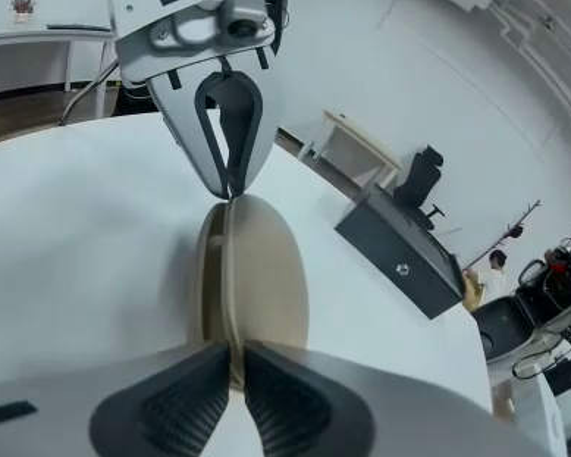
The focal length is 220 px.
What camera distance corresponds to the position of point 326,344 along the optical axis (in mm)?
219

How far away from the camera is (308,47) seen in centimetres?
276.4

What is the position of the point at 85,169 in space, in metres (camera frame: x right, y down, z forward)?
(-0.213, -0.067, 0.175)

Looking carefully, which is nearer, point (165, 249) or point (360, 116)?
point (165, 249)

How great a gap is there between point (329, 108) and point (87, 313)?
3576mm

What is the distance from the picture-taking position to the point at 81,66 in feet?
4.122

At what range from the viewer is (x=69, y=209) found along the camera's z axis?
14.1 cm

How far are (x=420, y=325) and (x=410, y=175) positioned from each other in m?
2.977

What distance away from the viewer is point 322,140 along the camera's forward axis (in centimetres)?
322.2

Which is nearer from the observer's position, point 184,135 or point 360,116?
point 184,135

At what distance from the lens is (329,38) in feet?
8.589

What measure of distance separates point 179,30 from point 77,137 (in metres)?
0.229

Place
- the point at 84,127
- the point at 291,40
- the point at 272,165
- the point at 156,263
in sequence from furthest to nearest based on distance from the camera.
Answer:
the point at 291,40 > the point at 272,165 > the point at 84,127 > the point at 156,263

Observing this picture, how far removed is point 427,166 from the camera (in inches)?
110.00

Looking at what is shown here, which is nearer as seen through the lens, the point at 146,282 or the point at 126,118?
the point at 146,282

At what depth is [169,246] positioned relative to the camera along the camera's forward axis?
0.607 feet

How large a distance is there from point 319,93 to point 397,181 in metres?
1.698

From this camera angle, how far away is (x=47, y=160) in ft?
0.487

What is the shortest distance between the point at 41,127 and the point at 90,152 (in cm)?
183.6

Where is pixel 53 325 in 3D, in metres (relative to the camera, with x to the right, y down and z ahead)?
(-0.149, 0.067, 0.089)

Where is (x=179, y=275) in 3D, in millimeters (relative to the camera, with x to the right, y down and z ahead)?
(-90, 41, 174)

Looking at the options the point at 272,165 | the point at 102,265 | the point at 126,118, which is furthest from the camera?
the point at 272,165

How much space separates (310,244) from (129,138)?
11.69 inches
